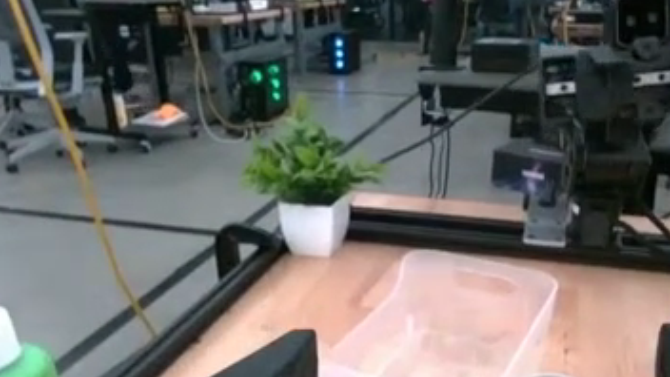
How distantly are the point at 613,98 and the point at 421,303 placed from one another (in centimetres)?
25.2

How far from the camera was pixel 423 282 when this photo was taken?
0.567 meters

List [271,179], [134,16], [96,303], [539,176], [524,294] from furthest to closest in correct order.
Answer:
[134,16], [96,303], [539,176], [271,179], [524,294]

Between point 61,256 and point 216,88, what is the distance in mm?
2276

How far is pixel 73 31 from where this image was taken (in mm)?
4083

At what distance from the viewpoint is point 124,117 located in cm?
431.5

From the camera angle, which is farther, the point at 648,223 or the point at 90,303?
the point at 90,303

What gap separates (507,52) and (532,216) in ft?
1.381

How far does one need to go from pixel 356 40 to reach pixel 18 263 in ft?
11.655

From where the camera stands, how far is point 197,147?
4469 mm

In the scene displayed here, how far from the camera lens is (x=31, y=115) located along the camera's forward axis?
4475mm

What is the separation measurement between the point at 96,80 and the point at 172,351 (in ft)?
13.143

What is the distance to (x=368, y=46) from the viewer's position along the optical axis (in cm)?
570.9

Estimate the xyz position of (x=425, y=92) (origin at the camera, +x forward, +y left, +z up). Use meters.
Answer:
(1.156, -0.171, 0.178)

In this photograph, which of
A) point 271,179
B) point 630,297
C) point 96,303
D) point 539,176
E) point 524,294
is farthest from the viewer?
point 96,303

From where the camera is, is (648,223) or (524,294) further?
(648,223)

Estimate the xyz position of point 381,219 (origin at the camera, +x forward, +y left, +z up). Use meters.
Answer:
(0.810, -0.063, -0.042)

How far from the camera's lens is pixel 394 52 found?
5739 millimetres

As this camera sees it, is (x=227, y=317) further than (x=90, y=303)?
No

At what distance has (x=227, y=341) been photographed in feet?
1.905

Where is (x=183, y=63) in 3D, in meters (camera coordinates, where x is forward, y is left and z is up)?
(4.897, 1.100, 0.917)

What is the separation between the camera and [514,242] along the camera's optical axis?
718 millimetres

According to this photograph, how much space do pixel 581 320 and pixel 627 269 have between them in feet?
0.462
